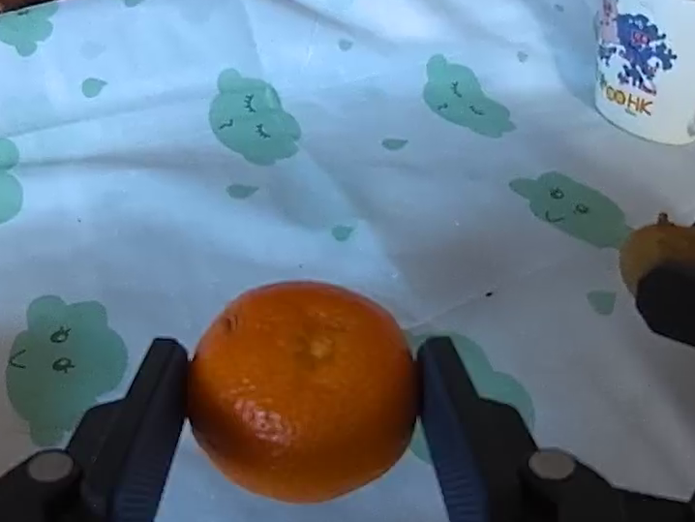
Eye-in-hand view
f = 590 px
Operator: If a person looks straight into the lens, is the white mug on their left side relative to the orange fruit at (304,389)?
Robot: yes
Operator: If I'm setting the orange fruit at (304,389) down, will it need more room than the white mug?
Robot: no
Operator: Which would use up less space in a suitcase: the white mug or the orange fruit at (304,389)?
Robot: the orange fruit
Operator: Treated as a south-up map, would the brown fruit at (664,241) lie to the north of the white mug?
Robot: yes
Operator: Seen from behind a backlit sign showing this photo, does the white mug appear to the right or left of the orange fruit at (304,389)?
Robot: left
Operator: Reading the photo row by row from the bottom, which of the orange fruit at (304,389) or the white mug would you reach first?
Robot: the orange fruit
